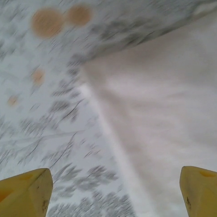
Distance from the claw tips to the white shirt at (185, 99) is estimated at 5.7 inches.
